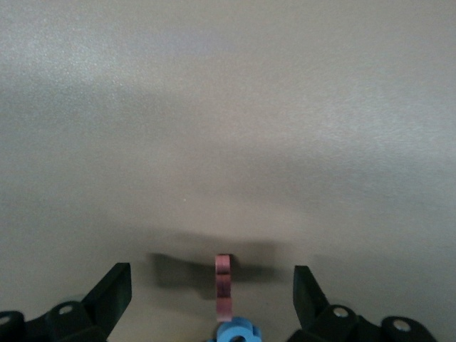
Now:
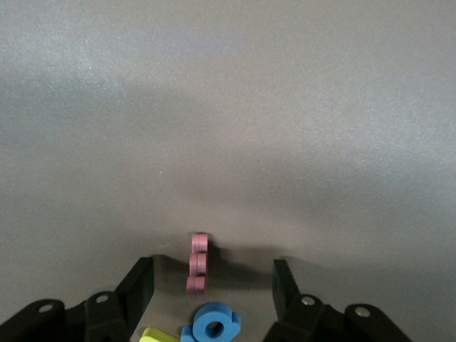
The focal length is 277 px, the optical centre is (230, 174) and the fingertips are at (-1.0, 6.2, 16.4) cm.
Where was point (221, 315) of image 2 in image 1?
[243, 330]
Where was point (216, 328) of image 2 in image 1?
[238, 341]
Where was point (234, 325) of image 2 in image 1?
[256, 339]
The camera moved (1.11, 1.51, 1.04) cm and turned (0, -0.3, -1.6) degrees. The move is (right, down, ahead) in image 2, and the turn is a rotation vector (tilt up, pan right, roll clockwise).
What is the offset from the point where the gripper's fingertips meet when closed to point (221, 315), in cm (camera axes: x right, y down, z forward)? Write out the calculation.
Same point in image 1: (243, 330)
Lens distortion: small
With the camera's turn undone = (243, 330) rotated by (0, 0.3, 1.6) degrees = (240, 330)
Parallax in x = 240 − 221 = 19 px
Pixels from centre = 240 − 230 = 10 px
Depth = (focal length × move right − pixels from centre × move ahead) ÷ parallax = (277 × 1.11 − 10 × 1.04) ÷ 19 = (307.47 − 10.4) ÷ 19 = 297.07 ÷ 19 = 15.6 cm
Right of the camera ≈ -0.5 cm
Down from the camera ≈ 8.1 cm
Offset = (right, down, depth) − fingertips = (-0.5, 8.1, 15.6) − (-1.0, 6.2, 16.4) = (0.5, 1.9, -0.8) cm
Between the fingers? maybe
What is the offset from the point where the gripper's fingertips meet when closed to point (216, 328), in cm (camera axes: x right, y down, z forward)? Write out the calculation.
Same point in image 1: (238, 341)
Lens distortion: small
With the camera's turn undone = (238, 341) rotated by (0, 0.3, 1.6) degrees = (235, 341)
Parallax in x = 235 − 216 = 19 px
Pixels from centre = 235 − 230 = 5 px
Depth = (focal length × move right − pixels from centre × move ahead) ÷ parallax = (277 × 1.11 − 5 × 1.04) ÷ 19 = (307.47 − 5.2) ÷ 19 = 302.27 ÷ 19 = 15.9 cm
Right of the camera ≈ -0.8 cm
Down from the camera ≈ 9.0 cm
Offset = (right, down, depth) − fingertips = (-0.8, 9.0, 15.9) − (-1.0, 6.2, 16.4) = (0.2, 2.8, -0.5) cm
Between the fingers? no
